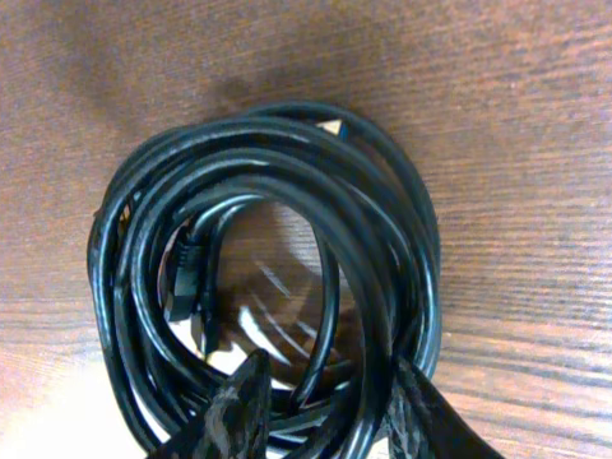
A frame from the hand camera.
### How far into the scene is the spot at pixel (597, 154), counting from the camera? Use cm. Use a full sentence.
The z-distance from the camera to the spot at pixel (597, 154) is 9.5cm.

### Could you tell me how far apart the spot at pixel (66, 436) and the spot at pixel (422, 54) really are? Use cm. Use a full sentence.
Measured point to point, the spot at pixel (66, 436) and the spot at pixel (422, 54) are 31.1cm apart.

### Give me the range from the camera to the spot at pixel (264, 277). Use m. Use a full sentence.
The distance between the lens and the spot at pixel (264, 277) is 0.155m.

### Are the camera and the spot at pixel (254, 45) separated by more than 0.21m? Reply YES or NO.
NO

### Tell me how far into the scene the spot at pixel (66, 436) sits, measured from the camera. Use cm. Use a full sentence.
From the lens, the spot at pixel (66, 436) is about 27.6cm away.

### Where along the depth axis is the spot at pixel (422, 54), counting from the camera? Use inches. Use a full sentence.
Measured from the camera, the spot at pixel (422, 54) is 4.2in away.

